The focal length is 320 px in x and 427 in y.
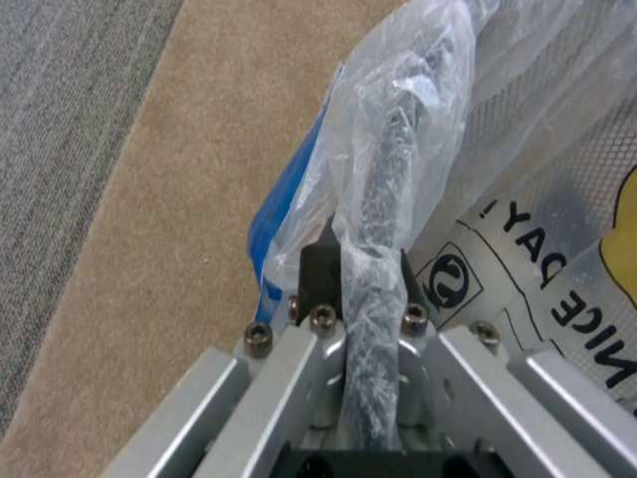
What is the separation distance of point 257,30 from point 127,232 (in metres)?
0.292

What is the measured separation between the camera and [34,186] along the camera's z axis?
401mm

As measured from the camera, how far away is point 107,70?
1.516 feet

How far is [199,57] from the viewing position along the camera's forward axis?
47.3cm

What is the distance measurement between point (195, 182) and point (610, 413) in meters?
0.417

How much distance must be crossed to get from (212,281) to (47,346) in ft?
0.582

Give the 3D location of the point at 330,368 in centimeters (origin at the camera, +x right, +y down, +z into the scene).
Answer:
(0.3, 2.8, 9.6)

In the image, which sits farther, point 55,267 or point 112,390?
point 55,267

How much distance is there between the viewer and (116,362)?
342 mm

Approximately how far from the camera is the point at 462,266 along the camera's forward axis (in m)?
0.253

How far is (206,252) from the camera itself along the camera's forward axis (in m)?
0.385

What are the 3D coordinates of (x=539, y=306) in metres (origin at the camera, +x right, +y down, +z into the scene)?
(0.147, 0.032, 0.218)

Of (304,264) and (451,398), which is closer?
(451,398)

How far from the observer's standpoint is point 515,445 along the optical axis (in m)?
0.062

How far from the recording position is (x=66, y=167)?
1.351 ft

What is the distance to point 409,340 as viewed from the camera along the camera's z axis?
3.90 inches

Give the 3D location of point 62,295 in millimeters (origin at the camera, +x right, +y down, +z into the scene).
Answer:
(-294, 45, 364)

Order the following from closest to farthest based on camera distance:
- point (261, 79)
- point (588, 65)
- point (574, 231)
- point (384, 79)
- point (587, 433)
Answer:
point (587, 433), point (384, 79), point (588, 65), point (574, 231), point (261, 79)

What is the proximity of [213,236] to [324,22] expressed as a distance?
311 mm

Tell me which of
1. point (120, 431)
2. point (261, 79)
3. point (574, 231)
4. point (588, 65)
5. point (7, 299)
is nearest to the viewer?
point (588, 65)

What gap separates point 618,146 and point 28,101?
0.625 metres

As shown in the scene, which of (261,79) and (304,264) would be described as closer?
(304,264)

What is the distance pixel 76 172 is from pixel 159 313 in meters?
0.191
